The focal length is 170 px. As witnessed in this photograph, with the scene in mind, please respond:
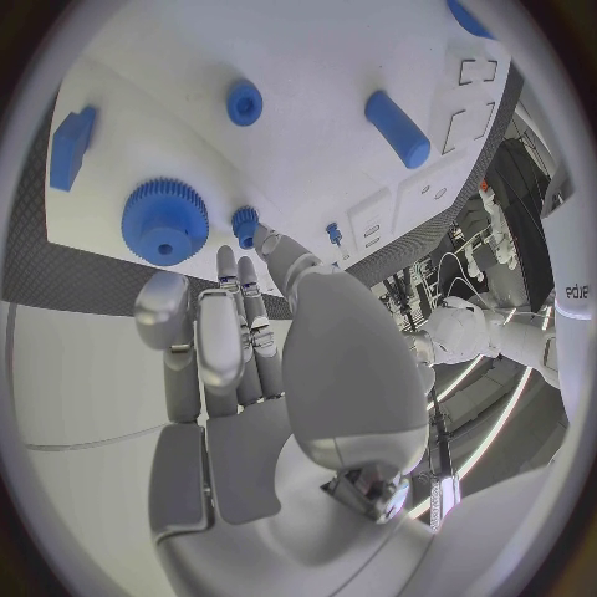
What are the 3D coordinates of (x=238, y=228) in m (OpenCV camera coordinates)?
(-0.042, -0.043, 0.120)

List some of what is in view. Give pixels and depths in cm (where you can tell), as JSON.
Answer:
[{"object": "blue block", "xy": [74, 147]}, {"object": "blue bush", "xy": [244, 102]}, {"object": "blue gear", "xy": [164, 223], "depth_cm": 7.8}, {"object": "small blue peg", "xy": [245, 224], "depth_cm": 11.9}]

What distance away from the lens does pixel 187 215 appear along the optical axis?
8.8 cm

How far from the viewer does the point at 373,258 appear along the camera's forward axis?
0.342 m

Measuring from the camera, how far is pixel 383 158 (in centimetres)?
11.5

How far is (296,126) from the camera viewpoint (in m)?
0.072

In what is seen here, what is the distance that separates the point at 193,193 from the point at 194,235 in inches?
1.00

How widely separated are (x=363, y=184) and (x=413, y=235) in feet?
0.908

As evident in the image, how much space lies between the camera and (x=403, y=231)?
26.2 centimetres

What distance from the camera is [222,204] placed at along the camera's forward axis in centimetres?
10.8

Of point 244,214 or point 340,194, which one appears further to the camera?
point 340,194

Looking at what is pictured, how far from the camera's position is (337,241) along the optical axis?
18.5 cm

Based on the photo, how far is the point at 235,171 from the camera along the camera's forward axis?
0.090 m

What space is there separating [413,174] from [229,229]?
0.667 feet

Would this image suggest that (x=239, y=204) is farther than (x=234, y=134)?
Yes

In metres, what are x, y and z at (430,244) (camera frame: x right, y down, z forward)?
(0.463, -0.147, 0.439)

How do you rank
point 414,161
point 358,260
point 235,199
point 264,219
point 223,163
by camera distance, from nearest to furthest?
point 414,161 < point 223,163 < point 235,199 < point 264,219 < point 358,260

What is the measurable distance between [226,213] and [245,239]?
2.2 centimetres
